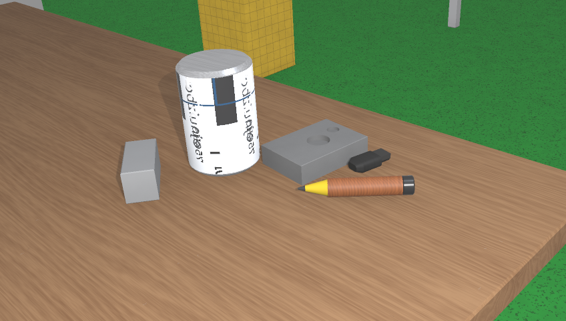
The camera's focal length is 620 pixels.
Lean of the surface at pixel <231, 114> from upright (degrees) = 0
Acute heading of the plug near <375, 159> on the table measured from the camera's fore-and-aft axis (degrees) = 60
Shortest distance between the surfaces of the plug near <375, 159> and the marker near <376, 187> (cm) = 2.9
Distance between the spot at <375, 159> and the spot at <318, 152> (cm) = 5.6
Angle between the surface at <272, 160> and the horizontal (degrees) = 90
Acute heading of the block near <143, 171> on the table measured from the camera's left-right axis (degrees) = 81
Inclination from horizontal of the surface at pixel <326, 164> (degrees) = 90
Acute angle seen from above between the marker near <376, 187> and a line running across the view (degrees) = 2
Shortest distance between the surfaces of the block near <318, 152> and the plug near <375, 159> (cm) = 0.5
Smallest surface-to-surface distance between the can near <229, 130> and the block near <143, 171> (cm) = 3.0
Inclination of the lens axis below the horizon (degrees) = 28
